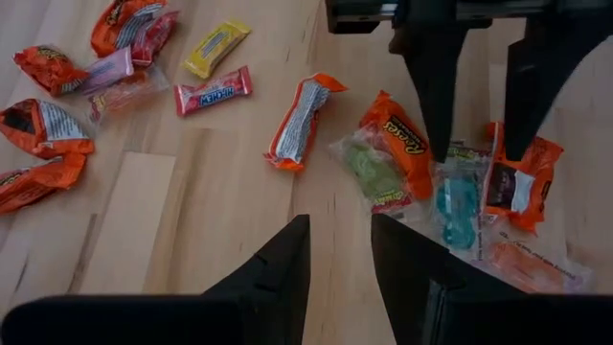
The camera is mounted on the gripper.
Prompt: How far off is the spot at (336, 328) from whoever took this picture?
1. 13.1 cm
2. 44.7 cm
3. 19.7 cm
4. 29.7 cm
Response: 3.

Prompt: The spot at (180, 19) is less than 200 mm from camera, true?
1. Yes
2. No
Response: 2.

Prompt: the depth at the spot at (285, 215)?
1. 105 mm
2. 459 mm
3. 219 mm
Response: 3.

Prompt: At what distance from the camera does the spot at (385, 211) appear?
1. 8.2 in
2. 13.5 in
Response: 1.

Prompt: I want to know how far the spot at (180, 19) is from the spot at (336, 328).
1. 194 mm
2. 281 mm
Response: 2.

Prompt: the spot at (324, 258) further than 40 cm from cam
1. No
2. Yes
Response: 1.

